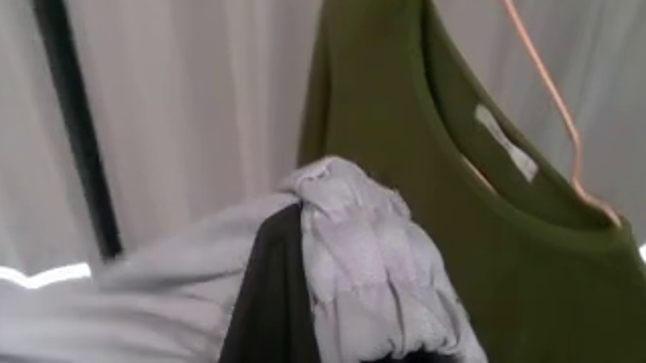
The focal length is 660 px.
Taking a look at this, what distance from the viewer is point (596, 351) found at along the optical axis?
425 mm

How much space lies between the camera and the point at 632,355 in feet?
1.319

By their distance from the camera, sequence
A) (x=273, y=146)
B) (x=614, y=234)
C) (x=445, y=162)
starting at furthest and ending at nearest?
1. (x=273, y=146)
2. (x=445, y=162)
3. (x=614, y=234)

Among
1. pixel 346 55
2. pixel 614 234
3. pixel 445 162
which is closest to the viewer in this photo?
pixel 614 234

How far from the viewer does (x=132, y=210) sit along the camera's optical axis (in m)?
1.411

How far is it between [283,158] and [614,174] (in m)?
0.702

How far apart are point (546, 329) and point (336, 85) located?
30.4cm

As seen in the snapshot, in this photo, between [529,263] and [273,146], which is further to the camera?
[273,146]

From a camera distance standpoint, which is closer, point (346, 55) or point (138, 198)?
point (346, 55)

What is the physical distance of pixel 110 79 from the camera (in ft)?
3.902

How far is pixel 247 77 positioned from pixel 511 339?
0.819 metres

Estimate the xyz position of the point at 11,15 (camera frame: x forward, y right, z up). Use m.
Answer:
(1.061, -0.516, 0.275)

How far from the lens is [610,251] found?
38.9 centimetres

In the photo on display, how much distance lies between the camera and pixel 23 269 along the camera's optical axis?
148.8 cm

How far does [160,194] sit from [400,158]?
2.991ft

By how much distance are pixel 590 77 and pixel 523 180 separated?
0.922 m

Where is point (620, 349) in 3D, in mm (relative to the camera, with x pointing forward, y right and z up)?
(408, 179, -103)

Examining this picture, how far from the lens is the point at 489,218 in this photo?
0.478 metres

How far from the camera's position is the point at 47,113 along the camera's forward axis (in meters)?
1.179

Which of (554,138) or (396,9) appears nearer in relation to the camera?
(396,9)

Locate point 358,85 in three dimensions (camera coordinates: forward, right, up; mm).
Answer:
(614, 30, 86)

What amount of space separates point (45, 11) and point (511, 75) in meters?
0.996

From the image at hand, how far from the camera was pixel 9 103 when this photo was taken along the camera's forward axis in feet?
3.869
